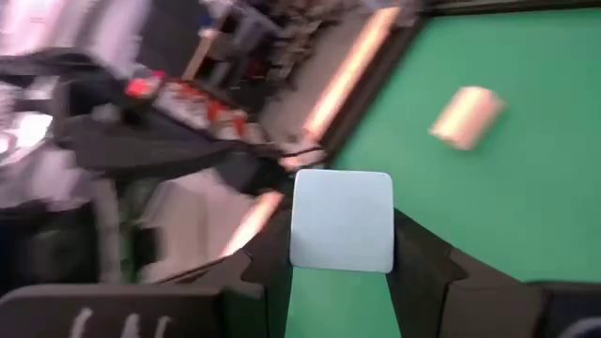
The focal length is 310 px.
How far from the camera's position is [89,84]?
0.535 ft

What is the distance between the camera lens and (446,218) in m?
0.315

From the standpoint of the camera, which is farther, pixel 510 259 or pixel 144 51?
pixel 144 51

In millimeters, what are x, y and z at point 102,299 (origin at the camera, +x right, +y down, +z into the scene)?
(-23, 15, 35)

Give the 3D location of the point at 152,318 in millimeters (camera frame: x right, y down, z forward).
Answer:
(-18, 18, 36)

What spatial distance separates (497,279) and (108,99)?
19.8cm

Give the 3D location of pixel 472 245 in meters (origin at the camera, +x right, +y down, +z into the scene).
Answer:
(0.160, 0.071, 0.282)

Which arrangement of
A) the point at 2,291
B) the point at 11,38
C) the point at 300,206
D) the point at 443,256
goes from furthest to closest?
1. the point at 11,38
2. the point at 2,291
3. the point at 300,206
4. the point at 443,256

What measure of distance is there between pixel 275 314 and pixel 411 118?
0.393 meters

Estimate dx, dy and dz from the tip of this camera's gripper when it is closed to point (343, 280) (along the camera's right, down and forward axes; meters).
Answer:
(0.044, 0.126, 0.289)

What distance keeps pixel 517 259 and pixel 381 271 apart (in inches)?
9.02

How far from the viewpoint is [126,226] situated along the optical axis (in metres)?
0.166

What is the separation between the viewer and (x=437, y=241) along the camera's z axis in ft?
0.257

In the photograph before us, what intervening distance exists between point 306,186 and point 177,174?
92 millimetres

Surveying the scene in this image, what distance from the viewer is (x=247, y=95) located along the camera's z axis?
3.511m

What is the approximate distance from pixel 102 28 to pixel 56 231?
13.338 feet

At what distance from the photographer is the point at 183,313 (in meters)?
0.035

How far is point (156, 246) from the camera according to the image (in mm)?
187

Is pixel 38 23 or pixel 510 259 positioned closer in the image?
pixel 510 259

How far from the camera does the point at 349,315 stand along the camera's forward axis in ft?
1.199

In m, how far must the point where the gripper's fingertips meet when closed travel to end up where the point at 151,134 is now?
0.111

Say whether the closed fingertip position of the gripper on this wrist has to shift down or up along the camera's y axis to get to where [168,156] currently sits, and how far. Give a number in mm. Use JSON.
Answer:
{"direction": "up", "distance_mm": 26}

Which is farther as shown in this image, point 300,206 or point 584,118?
point 584,118

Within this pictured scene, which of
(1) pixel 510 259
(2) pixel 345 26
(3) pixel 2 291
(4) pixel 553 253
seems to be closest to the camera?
(3) pixel 2 291

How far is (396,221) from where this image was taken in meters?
0.092

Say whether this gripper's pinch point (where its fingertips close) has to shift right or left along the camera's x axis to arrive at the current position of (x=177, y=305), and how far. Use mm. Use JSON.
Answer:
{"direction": "left", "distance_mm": 25}

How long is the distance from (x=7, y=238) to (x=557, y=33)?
45.3cm
